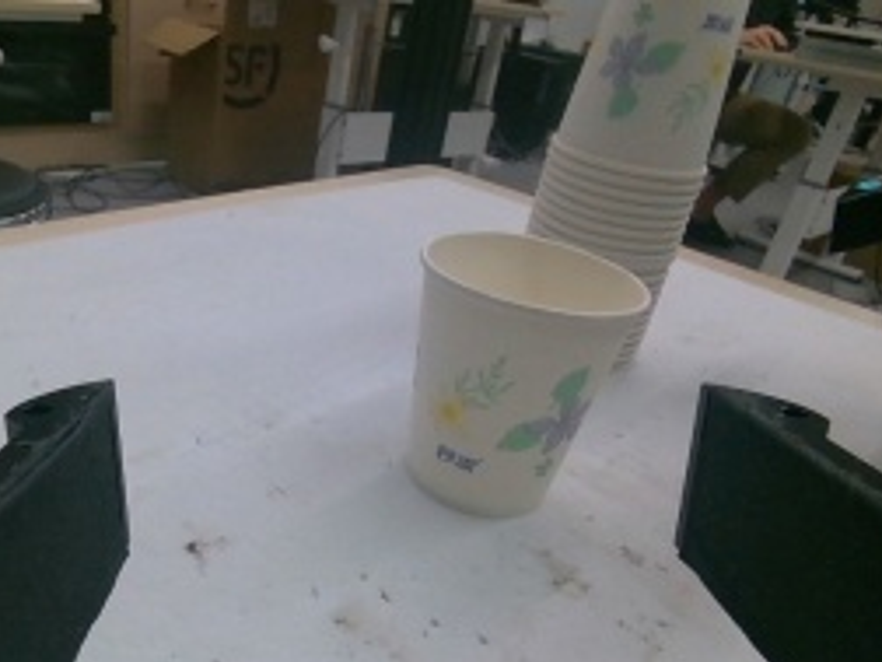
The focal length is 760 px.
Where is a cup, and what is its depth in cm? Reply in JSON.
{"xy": [502, 439], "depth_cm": 24.7}
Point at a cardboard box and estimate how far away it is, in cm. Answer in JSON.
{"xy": [239, 43], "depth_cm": 243.8}
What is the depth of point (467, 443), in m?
0.252
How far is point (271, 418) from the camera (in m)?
0.299
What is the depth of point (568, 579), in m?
0.244
